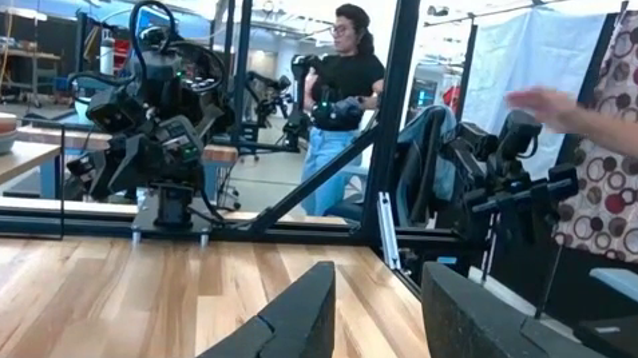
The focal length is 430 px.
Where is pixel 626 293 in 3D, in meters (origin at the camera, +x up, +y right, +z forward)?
(-0.241, 0.652, 0.859)

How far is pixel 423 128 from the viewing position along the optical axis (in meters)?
2.186

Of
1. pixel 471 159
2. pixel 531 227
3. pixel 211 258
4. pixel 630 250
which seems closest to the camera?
pixel 211 258

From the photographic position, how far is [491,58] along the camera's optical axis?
2.625 meters

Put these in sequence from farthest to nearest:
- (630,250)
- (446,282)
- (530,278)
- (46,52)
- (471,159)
(46,52)
(530,278)
(630,250)
(471,159)
(446,282)

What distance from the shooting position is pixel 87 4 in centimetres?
354.9

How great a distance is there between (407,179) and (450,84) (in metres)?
1.120

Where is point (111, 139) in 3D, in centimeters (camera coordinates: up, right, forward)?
(5.1, -27.2, 59.0)

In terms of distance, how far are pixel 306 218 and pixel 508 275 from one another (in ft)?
6.221

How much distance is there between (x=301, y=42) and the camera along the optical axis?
11.452 ft

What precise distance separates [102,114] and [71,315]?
0.817 ft

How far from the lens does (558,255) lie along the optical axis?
2.078m

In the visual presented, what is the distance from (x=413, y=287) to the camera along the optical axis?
66.6cm

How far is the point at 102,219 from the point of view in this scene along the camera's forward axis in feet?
2.481

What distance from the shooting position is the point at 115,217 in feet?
2.523

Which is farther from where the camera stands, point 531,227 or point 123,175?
point 531,227

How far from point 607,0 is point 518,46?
19.52 inches

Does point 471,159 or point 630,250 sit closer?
point 471,159

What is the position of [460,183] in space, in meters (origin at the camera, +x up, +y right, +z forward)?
(-0.011, 0.316, 0.948)

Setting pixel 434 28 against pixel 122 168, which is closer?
pixel 122 168

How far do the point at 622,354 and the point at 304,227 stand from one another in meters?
0.809

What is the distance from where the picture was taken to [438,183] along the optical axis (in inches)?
86.31

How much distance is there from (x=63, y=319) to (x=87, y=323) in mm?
28
